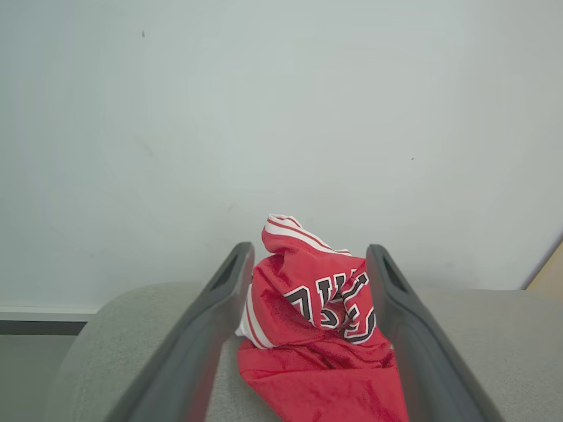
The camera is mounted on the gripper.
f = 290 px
I want the depth gap: how far behind the white wall at x=290, y=118 is the point at x=550, y=170 (inches)? Round it. Answer in JSON.
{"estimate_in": 8}
Say whether the point at x=305, y=137 is located less than 40in from the camera that shot this. Answer in JSON.
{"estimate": true}
Which lies at the greater depth: the point at x=484, y=188 or the point at x=227, y=176? Answer in JSON.
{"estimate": "point at x=484, y=188"}
